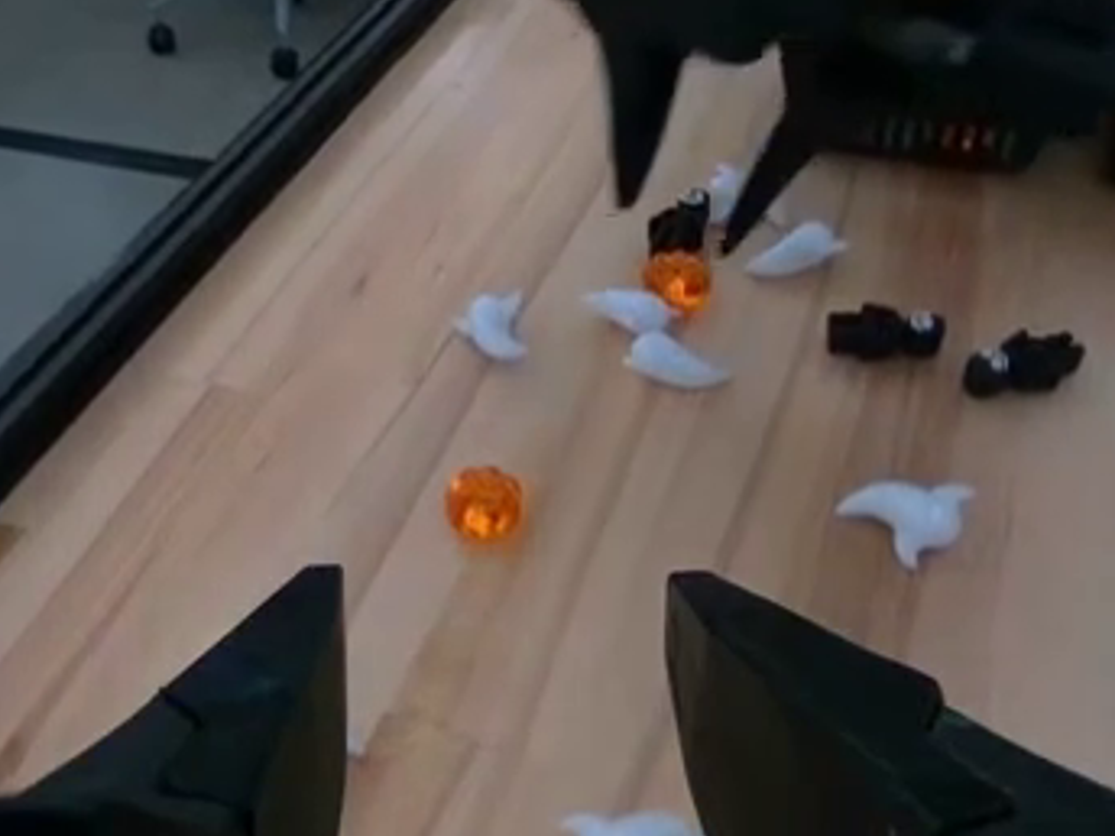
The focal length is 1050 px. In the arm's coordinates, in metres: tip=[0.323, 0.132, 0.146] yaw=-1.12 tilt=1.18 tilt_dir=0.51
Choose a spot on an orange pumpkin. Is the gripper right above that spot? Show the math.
Orange pumpkin: pixel (484, 507)
Spot straight below the gripper: below the picture
Offset right in the picture ≈ -0.020 m
Offset up in the picture ≈ 0.144 m
Picture right, in the arm's axes = (cos(yaw), sin(yaw)) = (cos(-1.12), sin(-1.12)) = (0.436, -0.900)
Picture up, in the arm's axes = (-sin(yaw), cos(yaw)) = (0.900, 0.436)
Move = offset right × picture right + offset up × picture up = -0.020 × (0.436, -0.900) + 0.144 × (0.900, 0.436) = (0.121, 0.081) m
New position = tip + move = (0.323, 0.132) + (0.121, 0.081) = (0.444, 0.213) m
Distance to move = √(0.121² + 0.081²) = 0.146 m
Lined up (within 0.02 m)? 0.146 ≥ 0.02, so no
